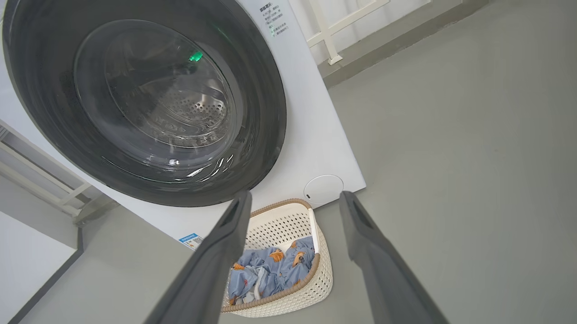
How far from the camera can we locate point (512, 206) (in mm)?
410

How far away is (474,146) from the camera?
0.538 m

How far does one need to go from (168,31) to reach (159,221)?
1.572 feet

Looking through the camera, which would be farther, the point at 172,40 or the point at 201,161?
the point at 201,161

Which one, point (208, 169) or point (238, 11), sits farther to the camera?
point (208, 169)

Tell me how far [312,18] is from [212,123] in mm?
900

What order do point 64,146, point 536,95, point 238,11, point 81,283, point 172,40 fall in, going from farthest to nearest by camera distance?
point 81,283
point 536,95
point 64,146
point 172,40
point 238,11

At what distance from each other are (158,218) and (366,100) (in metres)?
0.844

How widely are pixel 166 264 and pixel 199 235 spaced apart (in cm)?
30.8

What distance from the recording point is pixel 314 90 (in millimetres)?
415

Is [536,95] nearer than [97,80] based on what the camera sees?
No

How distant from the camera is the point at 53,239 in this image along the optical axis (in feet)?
3.715

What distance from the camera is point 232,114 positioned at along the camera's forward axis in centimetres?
44.1

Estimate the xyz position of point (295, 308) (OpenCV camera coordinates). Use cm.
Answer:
(1.5, 28.8, 43.5)

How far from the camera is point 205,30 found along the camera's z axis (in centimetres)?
32.0

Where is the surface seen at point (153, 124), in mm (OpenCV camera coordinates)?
(-290, -81, 480)

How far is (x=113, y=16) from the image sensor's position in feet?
1.020

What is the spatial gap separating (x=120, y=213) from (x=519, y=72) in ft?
6.348

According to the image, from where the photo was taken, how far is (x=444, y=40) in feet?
3.089

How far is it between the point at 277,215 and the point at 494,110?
2.098ft

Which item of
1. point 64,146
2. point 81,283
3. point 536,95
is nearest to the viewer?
point 64,146

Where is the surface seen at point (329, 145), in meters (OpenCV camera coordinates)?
(0.093, -0.035, 0.495)

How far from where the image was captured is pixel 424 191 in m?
0.522
